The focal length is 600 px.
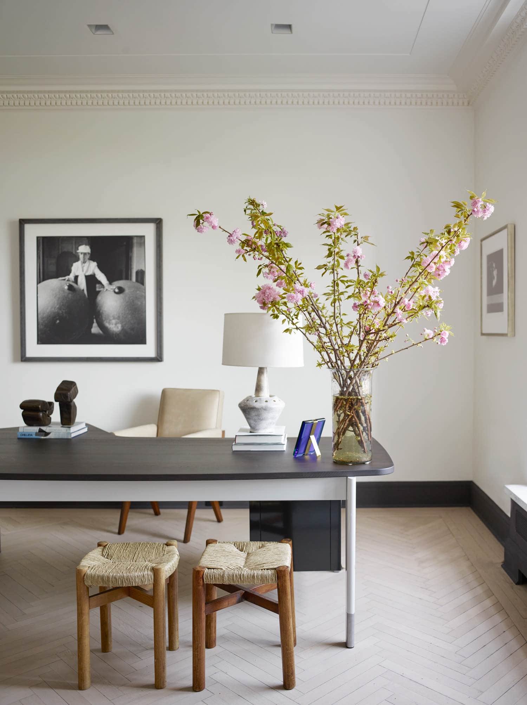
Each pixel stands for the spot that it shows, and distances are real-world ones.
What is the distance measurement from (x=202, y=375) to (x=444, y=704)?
294 cm

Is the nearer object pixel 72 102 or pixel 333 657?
pixel 333 657

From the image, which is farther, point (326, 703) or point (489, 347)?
point (489, 347)

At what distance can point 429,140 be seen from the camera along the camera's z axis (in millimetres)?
4559

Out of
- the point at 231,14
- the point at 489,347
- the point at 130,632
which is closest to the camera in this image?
the point at 130,632

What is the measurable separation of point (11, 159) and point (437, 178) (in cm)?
330

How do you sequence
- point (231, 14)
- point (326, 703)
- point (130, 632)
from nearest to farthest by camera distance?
point (326, 703) → point (130, 632) → point (231, 14)

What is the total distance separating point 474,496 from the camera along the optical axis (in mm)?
4508

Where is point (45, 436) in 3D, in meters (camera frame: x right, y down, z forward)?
(-1.17, 0.45, 3.21)

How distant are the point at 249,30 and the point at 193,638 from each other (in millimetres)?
3439

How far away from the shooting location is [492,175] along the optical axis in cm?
408

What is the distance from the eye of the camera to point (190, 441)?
3.14 metres

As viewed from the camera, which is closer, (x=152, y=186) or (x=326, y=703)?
(x=326, y=703)

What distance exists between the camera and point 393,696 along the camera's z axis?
2234 millimetres

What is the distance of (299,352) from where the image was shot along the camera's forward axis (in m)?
2.85

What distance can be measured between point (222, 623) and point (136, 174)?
3298mm

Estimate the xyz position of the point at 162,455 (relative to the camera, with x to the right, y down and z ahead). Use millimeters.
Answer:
(-469, 479, 2777)

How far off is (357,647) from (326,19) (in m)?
3.45

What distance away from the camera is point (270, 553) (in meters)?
2.43

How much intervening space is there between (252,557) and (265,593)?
0.30 metres

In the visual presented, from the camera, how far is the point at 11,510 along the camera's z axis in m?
4.61

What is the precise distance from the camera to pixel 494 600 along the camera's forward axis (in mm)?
3023

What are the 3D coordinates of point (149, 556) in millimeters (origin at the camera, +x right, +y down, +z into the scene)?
(-459, 822, 2404)
